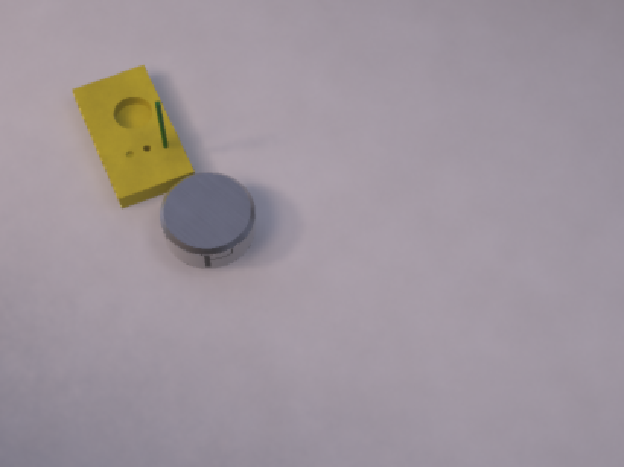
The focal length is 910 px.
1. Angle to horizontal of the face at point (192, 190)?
About 0°.
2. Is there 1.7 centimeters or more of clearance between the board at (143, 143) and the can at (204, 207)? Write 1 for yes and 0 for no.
0
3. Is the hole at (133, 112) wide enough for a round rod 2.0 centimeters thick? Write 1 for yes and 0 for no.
1
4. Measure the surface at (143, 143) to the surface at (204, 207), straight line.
About 10.1 centimeters.
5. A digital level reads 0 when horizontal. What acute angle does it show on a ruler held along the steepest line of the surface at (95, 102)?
About 0°.
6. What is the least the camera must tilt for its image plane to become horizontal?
About 29°.
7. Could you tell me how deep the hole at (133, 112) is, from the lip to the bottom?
About 1.2 centimeters.
